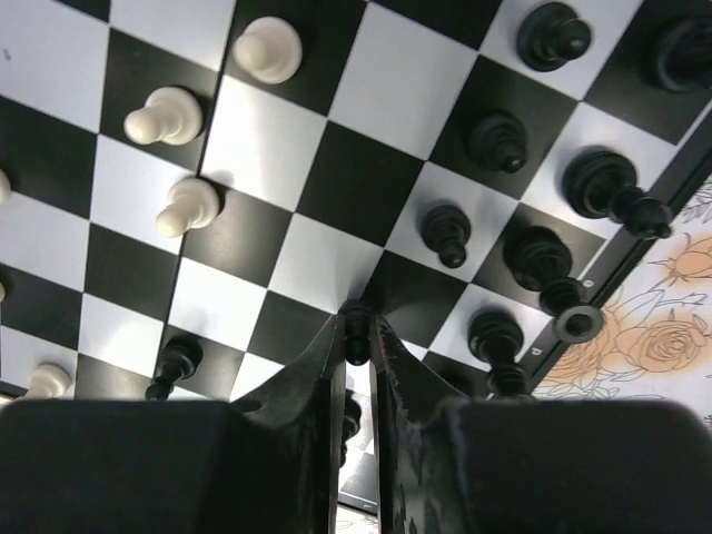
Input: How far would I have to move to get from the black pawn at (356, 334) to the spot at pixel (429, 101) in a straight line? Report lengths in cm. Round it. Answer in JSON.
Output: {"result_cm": 8}
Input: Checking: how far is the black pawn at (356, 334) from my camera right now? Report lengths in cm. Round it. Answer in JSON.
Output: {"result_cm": 15}
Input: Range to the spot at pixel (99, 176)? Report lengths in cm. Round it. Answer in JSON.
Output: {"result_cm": 14}
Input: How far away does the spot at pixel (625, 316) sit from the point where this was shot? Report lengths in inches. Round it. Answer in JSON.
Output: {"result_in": 7}
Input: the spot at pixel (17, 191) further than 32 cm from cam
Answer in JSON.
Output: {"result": false}
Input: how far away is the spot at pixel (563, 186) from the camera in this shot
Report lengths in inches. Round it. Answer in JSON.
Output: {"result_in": 5}
